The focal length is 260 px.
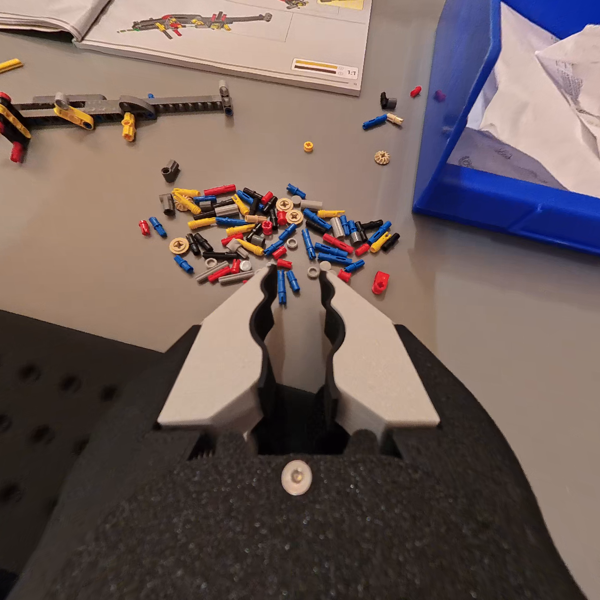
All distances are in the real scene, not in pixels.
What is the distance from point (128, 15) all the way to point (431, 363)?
1.346ft

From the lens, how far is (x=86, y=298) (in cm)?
16.5

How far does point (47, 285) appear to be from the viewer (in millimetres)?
167

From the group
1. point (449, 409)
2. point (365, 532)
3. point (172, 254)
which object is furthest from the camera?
point (172, 254)

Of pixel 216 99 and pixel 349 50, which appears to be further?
pixel 349 50

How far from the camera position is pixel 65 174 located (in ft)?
0.65

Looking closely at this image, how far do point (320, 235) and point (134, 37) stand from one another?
0.894 feet

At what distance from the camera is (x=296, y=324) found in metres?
0.17

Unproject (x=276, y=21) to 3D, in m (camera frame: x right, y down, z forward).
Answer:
(-0.024, -0.290, 0.269)

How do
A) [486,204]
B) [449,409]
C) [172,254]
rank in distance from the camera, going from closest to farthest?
[449,409] → [486,204] → [172,254]

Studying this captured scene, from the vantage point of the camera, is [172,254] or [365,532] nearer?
[365,532]

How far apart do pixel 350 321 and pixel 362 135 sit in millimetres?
204

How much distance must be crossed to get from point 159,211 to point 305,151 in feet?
0.41

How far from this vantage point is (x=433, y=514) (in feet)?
0.15

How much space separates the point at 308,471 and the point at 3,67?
0.39 m

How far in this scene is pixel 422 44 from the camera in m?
0.28

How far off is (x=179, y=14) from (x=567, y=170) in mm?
371

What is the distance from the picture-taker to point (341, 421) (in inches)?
2.87

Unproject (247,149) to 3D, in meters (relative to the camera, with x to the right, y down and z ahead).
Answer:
(-0.043, -0.125, 0.214)

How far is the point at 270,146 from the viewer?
0.712 feet

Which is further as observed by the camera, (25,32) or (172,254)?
(25,32)

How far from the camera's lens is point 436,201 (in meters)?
0.16

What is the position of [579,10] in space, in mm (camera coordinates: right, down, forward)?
(278, -287, 254)
